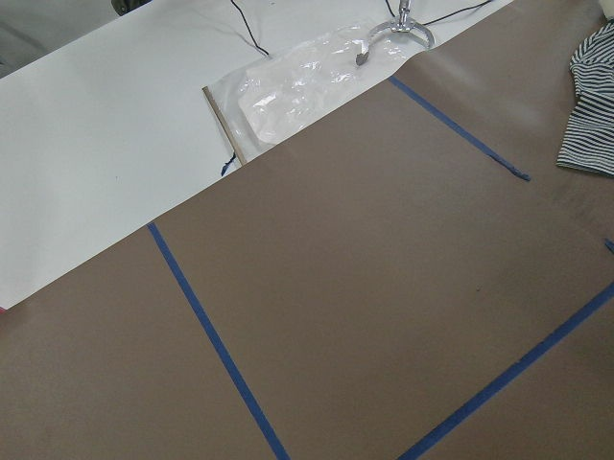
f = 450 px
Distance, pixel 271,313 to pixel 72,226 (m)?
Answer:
0.438 m
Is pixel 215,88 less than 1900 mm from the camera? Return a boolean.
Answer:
true
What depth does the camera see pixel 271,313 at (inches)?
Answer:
19.6 in
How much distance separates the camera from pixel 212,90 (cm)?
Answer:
85.6 cm
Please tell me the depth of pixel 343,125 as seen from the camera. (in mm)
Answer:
625 mm
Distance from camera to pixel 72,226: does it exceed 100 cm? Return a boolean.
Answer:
false
